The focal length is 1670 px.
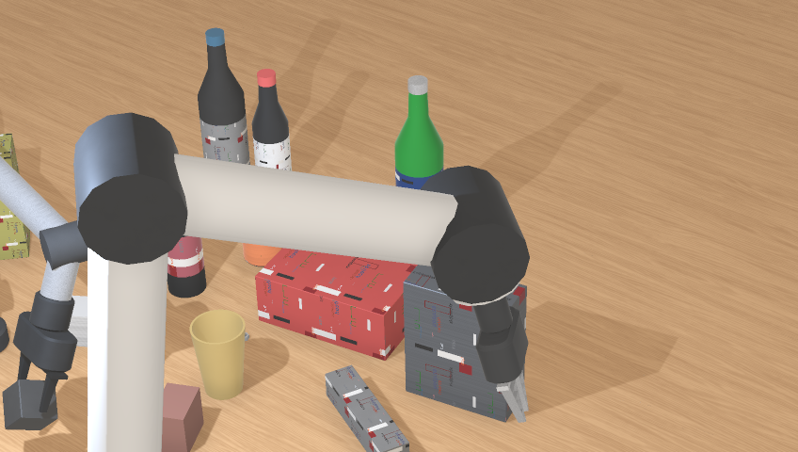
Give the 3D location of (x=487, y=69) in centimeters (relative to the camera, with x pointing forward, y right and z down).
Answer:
(314.4, 16.7, -29.5)

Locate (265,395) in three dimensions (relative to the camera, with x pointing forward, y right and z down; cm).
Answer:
(239.6, -19.1, 24.4)

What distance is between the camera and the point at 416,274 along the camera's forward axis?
2.297 metres

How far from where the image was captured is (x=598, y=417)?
7.687 feet

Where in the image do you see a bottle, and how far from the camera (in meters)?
(222, 106), 2.694 meters

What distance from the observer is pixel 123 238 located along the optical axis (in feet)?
5.518

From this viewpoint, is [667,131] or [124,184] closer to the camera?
[124,184]

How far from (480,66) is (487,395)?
38.87 inches

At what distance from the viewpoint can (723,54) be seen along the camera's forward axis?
3171mm

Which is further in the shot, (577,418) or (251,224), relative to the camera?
(577,418)

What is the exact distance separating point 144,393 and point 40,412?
39.9 centimetres

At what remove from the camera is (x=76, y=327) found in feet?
8.123

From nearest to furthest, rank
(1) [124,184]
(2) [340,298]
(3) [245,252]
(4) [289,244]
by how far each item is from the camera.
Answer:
(1) [124,184] → (4) [289,244] → (2) [340,298] → (3) [245,252]

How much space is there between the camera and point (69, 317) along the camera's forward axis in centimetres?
216.7

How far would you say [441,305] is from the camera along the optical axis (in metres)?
2.273

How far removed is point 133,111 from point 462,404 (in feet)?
3.307

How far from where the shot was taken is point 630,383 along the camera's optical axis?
2.400 metres

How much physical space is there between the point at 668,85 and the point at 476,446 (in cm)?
103.9
